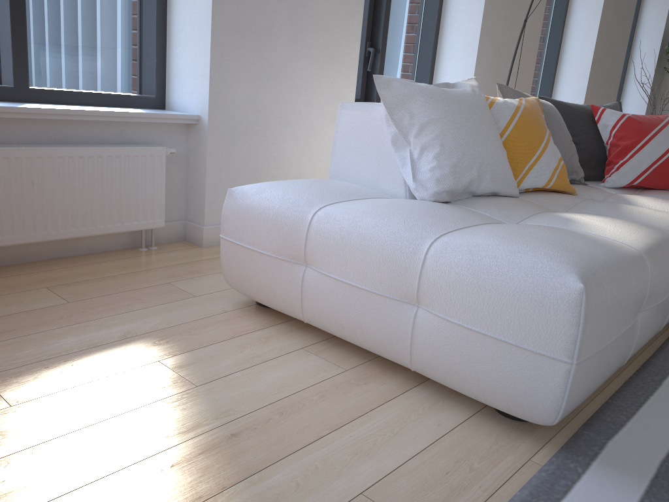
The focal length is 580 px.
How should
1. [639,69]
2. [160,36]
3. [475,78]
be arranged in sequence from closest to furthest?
[475,78], [160,36], [639,69]

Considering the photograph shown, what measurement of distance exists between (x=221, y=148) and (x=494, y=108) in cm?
122

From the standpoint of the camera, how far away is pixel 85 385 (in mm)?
1423

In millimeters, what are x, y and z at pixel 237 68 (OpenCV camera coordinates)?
(-441, -830, 2632)

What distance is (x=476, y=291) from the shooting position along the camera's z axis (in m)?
1.37

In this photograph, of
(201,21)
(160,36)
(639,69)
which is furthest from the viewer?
(639,69)

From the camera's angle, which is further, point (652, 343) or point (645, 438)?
point (652, 343)

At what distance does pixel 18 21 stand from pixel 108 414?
5.61 ft

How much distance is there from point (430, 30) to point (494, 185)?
2607 mm

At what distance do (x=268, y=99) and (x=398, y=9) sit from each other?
179 cm

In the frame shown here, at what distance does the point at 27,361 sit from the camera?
4.96 ft

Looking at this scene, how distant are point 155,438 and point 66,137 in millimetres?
1508

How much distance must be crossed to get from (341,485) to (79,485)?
0.49m

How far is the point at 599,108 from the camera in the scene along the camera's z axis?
2992 millimetres

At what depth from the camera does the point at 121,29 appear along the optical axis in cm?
267

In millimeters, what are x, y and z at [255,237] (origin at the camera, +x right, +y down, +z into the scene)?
(-255, -43, 1878)

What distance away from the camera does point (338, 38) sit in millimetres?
3066

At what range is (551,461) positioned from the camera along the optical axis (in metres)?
1.28

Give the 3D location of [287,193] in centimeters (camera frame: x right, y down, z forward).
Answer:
(-15, -18, 186)

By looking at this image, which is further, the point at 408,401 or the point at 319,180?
the point at 319,180

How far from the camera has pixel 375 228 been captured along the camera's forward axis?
1596 millimetres

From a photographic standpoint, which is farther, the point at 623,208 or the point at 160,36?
the point at 160,36

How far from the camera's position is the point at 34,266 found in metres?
2.24
